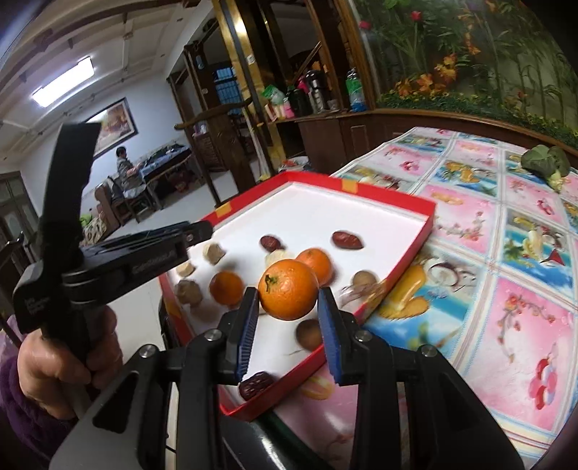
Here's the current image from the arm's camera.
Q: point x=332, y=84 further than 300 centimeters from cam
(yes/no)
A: No
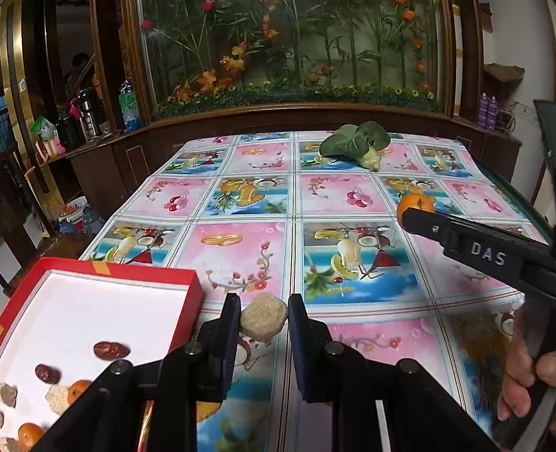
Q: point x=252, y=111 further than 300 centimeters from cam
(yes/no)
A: No
